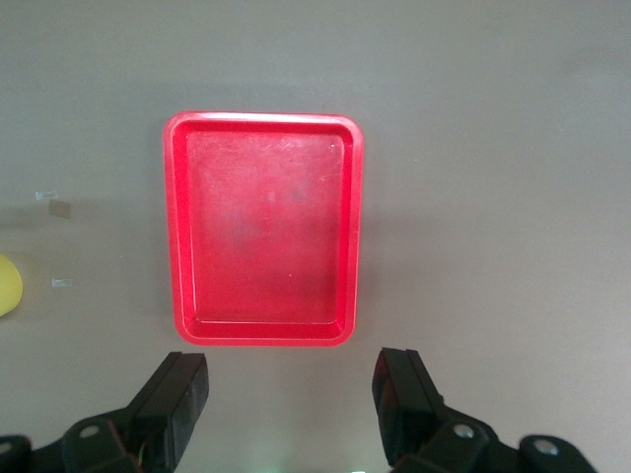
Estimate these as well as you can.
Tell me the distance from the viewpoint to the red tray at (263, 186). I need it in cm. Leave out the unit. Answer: 54.3
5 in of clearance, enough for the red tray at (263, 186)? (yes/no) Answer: No
